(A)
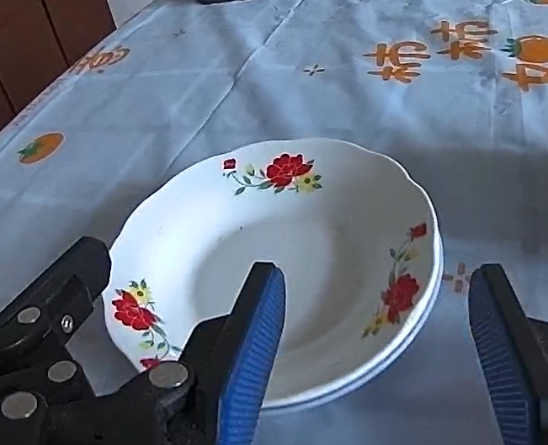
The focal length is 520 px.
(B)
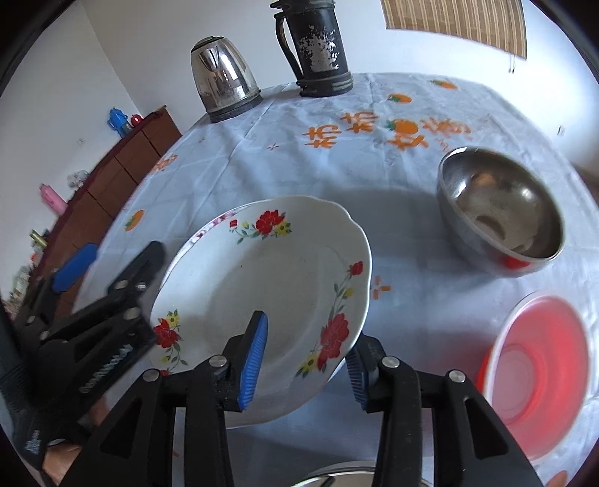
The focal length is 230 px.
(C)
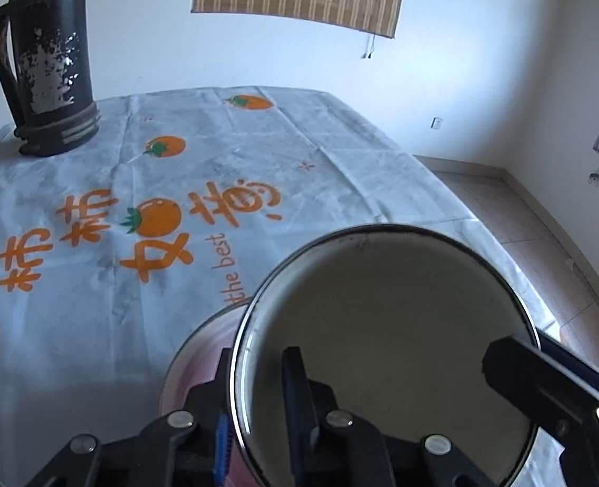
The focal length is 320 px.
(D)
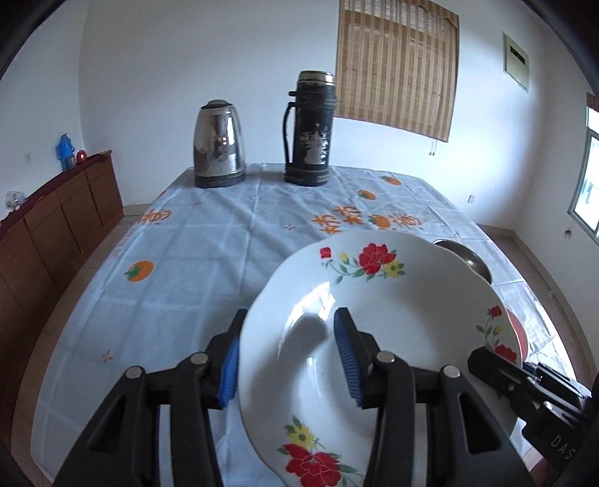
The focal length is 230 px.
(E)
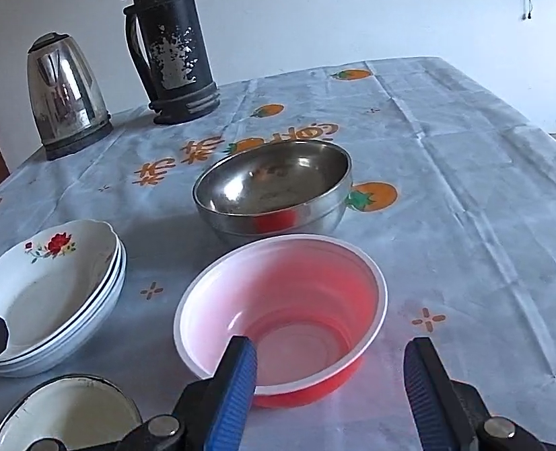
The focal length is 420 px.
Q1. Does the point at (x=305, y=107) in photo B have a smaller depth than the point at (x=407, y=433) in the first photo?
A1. No.

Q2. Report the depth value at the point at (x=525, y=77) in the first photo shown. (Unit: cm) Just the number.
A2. 38.5

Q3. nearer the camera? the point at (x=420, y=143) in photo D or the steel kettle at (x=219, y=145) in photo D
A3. steel kettle at (x=219, y=145) in photo D

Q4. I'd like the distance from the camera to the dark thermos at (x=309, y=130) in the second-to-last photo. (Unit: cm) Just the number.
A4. 53.1

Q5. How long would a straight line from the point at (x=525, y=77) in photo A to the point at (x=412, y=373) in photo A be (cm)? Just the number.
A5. 28.4

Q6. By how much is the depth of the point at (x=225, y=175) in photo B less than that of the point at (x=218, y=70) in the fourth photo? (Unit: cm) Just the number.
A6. 97.0

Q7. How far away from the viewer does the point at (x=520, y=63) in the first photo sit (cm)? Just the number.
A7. 40.3

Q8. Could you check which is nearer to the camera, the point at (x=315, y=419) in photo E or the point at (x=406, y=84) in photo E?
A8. point at (x=315, y=419) in photo E

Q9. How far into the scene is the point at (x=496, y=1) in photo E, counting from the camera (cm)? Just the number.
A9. 160.5

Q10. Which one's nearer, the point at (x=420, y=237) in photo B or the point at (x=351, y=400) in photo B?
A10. point at (x=351, y=400) in photo B

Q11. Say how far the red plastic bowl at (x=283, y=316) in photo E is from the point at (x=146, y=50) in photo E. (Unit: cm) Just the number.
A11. 60.2

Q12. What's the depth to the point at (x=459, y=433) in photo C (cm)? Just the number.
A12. 9.6

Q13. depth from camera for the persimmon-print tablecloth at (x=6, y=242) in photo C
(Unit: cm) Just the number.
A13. 21.1

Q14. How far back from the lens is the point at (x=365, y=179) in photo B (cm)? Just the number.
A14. 24.5

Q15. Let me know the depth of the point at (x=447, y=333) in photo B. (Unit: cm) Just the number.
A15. 14.0

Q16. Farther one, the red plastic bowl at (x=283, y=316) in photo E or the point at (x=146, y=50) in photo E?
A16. point at (x=146, y=50) in photo E

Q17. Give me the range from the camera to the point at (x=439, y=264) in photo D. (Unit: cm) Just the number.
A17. 14.2

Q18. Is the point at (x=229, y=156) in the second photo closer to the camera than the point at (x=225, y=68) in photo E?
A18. Yes.

